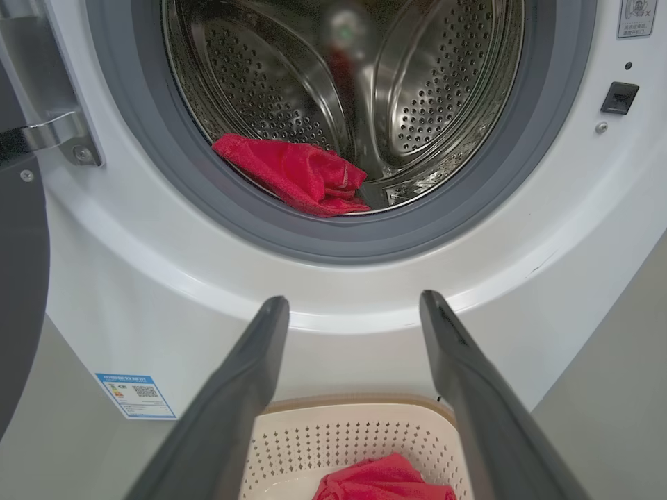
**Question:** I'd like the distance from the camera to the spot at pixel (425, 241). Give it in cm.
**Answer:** ~29.5cm

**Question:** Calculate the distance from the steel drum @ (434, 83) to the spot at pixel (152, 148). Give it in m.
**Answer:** ~0.396m

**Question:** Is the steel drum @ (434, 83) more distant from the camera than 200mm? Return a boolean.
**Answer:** true

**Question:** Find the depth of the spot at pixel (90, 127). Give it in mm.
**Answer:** ~240mm

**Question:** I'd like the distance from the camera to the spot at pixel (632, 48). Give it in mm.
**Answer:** ~196mm

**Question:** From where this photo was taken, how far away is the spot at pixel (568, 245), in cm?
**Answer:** ~27.7cm

